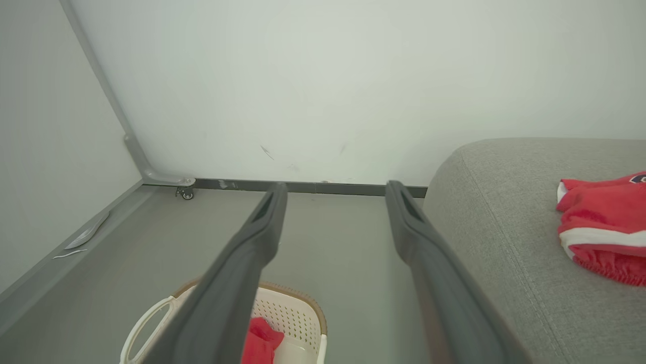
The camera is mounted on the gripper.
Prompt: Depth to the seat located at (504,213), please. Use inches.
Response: 11.8 inches or so.

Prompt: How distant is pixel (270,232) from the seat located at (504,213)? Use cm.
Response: Estimated: 32.1 centimetres.

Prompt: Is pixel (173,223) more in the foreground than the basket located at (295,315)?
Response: no

